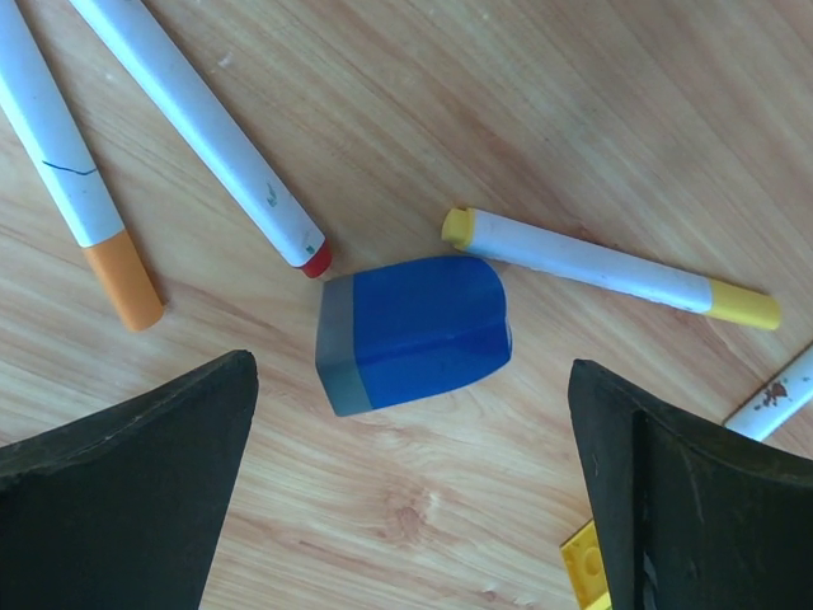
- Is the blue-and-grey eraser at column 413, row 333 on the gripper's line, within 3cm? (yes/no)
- Yes.
